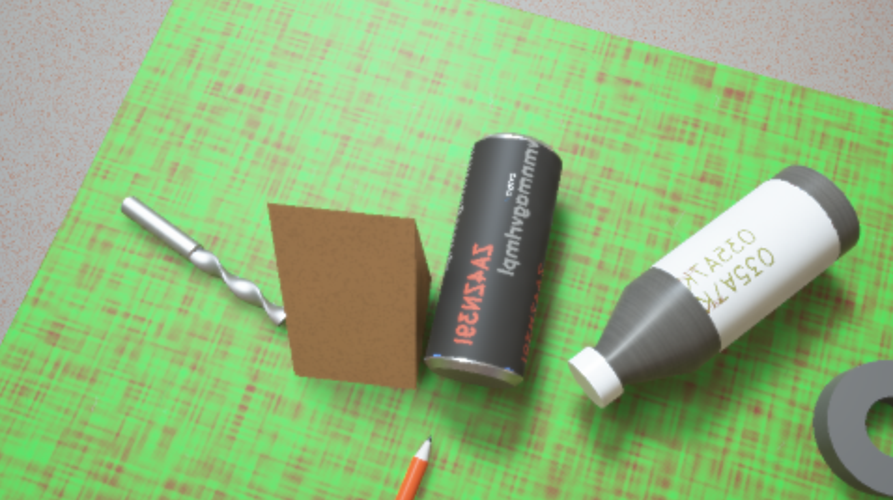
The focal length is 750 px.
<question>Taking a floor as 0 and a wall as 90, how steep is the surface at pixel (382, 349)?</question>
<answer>56°</answer>
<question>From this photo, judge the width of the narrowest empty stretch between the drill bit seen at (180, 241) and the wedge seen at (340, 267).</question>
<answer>0.7 centimetres</answer>
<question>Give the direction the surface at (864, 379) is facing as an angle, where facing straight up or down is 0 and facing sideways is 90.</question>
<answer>1°</answer>
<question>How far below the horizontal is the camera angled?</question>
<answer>71°</answer>
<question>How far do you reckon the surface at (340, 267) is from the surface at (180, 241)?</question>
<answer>12.5 centimetres</answer>
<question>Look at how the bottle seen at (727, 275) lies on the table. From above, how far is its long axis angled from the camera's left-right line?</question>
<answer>36°</answer>
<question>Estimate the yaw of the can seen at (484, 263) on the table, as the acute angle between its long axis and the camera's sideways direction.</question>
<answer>78°</answer>
